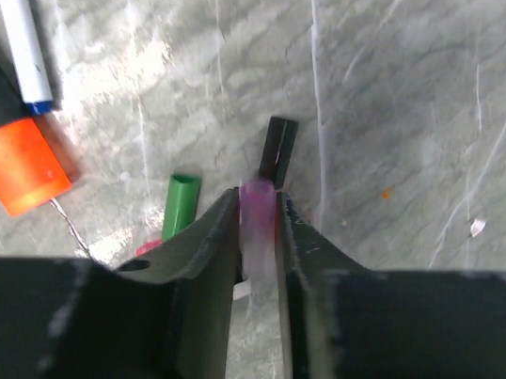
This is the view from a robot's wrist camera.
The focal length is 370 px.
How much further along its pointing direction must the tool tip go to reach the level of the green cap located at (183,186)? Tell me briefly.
0.6 cm ahead.
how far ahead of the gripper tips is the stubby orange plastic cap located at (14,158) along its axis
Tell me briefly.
Roughly 0.6 cm ahead of the tips.
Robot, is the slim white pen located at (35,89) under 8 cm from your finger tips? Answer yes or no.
no
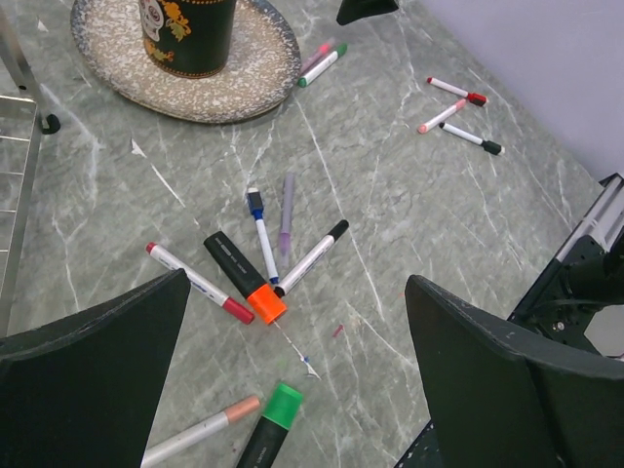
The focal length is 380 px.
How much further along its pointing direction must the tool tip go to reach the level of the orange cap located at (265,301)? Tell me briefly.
10.6 cm ahead.
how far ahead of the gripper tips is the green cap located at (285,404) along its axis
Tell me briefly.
Roughly 1.9 cm ahead of the tips.
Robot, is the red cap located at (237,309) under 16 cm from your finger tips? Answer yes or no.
no
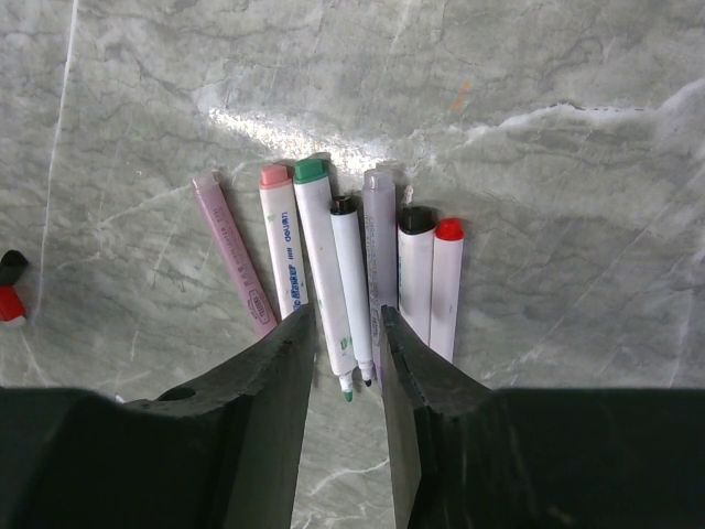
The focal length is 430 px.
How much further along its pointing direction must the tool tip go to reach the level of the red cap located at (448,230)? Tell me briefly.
2.1 cm ahead.
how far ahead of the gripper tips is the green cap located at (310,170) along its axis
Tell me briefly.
Roughly 4.4 cm ahead of the tips.
